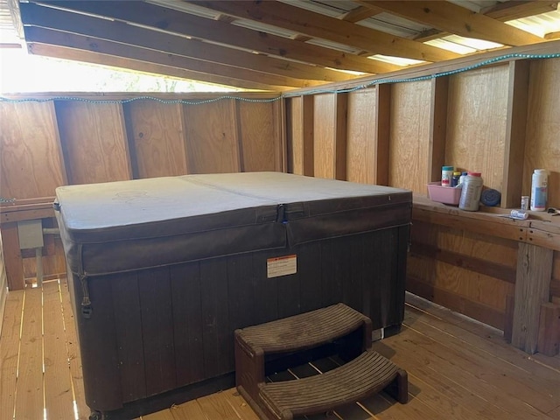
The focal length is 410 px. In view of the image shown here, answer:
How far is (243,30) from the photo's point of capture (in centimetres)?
308

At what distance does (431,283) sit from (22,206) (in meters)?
3.53

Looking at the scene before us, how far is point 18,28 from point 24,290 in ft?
7.14

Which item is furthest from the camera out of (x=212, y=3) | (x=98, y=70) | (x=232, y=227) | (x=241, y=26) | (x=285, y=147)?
(x=98, y=70)

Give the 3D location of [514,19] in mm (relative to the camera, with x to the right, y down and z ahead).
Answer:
(1372, -1116, 2422)

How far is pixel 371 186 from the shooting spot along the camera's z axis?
9.22 ft

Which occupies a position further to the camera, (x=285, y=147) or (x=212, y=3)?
(x=285, y=147)

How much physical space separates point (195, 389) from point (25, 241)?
8.43 ft

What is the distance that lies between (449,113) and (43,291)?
3.64m

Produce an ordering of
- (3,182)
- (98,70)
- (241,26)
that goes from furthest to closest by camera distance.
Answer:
(98,70) > (3,182) > (241,26)

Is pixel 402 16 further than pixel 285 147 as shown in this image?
No

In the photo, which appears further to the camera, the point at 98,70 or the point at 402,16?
the point at 98,70

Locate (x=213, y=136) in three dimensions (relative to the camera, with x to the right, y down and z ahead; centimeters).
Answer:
(-73, -82, 458)

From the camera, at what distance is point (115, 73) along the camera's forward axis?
26.6 feet

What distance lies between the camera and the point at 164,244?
5.99ft

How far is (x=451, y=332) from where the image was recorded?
2.68 metres

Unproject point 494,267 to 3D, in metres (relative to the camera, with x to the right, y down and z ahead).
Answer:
(1.37, 0.36, 2.63)

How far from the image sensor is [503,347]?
2.46 metres

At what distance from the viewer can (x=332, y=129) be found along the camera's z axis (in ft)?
13.5

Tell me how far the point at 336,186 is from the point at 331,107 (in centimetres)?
152

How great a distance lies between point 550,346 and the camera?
2.34 metres

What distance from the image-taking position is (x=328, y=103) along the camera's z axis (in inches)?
162

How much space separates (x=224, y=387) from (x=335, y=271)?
0.86 m
